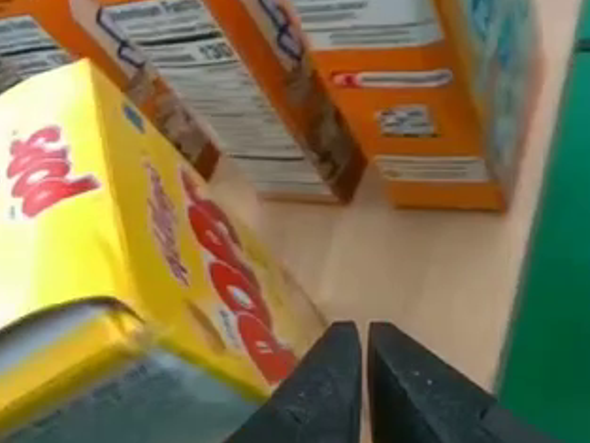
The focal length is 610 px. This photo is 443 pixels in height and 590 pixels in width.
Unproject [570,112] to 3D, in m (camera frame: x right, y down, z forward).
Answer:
(0.179, -0.071, 0.396)

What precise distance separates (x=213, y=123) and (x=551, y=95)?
0.124 meters

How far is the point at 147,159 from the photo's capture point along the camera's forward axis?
0.421ft

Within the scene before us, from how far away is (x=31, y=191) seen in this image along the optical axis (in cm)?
10.4

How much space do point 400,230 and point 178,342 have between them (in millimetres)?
140

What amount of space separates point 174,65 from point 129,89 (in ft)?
0.168

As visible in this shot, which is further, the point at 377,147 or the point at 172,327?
the point at 377,147

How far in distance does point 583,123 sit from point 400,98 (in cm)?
26.9

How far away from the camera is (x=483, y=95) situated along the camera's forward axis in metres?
0.169

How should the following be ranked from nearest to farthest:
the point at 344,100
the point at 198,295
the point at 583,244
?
1. the point at 198,295
2. the point at 344,100
3. the point at 583,244

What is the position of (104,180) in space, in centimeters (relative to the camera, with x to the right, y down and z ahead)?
(-3.2, -0.7, 10.3)

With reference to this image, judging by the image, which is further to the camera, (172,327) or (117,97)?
(117,97)

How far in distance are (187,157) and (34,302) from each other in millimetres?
184

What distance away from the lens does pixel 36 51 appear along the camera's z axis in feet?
0.720

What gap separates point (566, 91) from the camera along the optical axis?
228 mm

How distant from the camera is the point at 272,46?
18.7 centimetres

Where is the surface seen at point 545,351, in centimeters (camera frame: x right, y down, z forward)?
(13.3, 6.9, 31.9)

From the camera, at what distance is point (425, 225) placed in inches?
8.54

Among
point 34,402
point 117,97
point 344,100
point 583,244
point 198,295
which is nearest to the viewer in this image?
point 34,402

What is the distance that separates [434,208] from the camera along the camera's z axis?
0.709 ft

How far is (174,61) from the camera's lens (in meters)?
0.189

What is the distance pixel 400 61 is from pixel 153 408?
0.104 meters

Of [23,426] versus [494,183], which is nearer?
[23,426]
